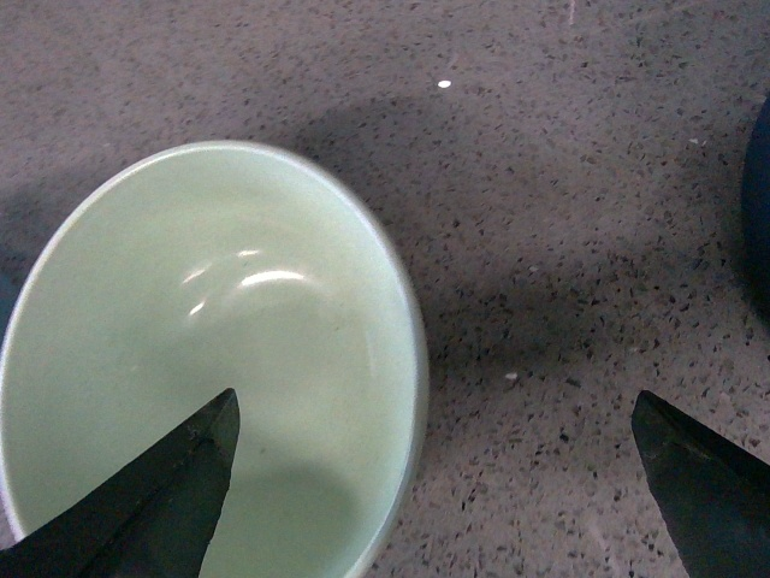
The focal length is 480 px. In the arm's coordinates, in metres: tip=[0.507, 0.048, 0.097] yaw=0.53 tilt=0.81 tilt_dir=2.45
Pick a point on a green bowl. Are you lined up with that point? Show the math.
Green bowl: pixel (223, 265)
Spot straight below the gripper: (425, 402)
Error right in the image ≈ -0.083 m
Error up in the image ≈ 0.046 m
Image right, in the arm's axes = (cos(yaw), sin(yaw)) = (cos(0.53), sin(0.53)) = (0.863, 0.506)
Image up, in the arm's axes = (-sin(yaw), cos(yaw)) = (-0.506, 0.863)
Move = error right × image right + error up × image up = -0.083 × (0.863, 0.506) + 0.046 × (-0.506, 0.863) = (-0.095, -0.002) m
Target = tip + move = (0.507, 0.048) + (-0.095, -0.002) = (0.412, 0.046) m
Distance to move = √((-0.095)² + (-0.002)²) = 0.095 m
Lined up (within 0.02 m)? 0.095 ≥ 0.02, so no
